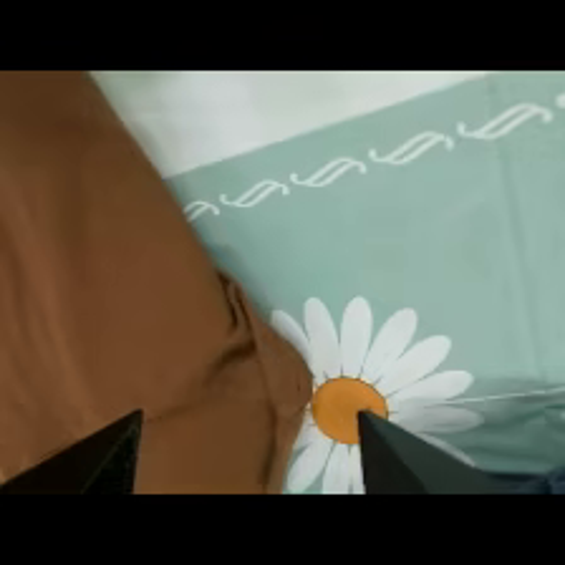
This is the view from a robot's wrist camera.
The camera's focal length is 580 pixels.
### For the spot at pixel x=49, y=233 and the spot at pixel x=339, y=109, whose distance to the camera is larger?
The spot at pixel x=49, y=233.

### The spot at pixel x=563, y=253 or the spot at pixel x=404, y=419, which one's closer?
The spot at pixel x=563, y=253.

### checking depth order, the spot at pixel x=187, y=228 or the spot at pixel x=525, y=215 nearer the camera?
The spot at pixel x=525, y=215.

